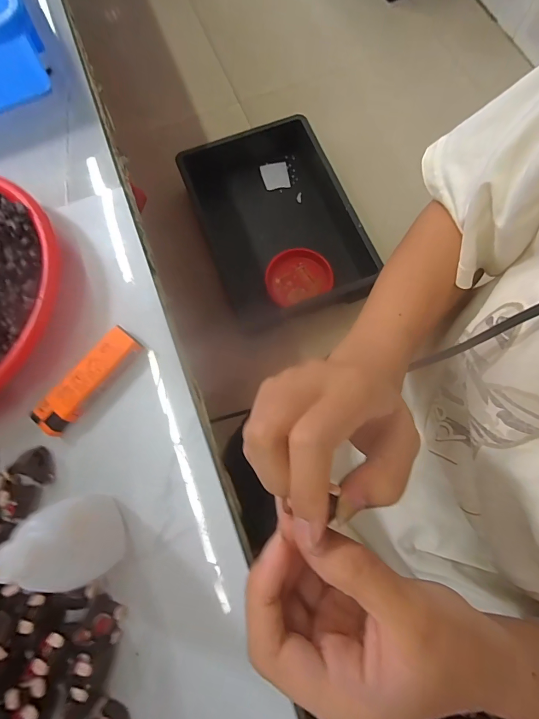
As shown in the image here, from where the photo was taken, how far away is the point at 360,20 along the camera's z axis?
1505mm

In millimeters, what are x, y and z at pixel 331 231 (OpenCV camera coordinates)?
(217, -446, 1278)

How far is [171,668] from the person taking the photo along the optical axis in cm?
20.0

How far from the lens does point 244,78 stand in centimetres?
140.6

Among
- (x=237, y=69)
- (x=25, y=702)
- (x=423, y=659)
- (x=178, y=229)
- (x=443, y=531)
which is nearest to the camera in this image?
(x=423, y=659)

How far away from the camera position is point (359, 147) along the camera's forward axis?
4.810 feet

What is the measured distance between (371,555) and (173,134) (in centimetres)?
154.4

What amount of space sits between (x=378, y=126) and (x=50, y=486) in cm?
166.8

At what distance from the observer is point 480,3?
151.6 centimetres

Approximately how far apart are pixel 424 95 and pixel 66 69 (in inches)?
61.03

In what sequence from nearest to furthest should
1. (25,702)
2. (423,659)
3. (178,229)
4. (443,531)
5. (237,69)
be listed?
(423,659) < (25,702) < (443,531) < (178,229) < (237,69)

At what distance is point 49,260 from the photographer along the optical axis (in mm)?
249

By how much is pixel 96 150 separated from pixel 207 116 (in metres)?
1.30

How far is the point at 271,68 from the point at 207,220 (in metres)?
0.69

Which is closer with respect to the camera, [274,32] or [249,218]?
[249,218]

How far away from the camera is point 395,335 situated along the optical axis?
24.5 centimetres

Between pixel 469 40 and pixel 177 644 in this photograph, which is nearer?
pixel 177 644

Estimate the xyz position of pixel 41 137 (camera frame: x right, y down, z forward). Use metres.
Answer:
(-0.197, -0.192, 0.318)

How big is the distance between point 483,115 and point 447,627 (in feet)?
1.01

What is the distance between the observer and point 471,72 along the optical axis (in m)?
1.43

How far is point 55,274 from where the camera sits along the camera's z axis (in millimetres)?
250

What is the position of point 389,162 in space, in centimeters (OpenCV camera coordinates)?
(48.2, -79.0, 147.2)

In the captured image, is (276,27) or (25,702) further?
(276,27)
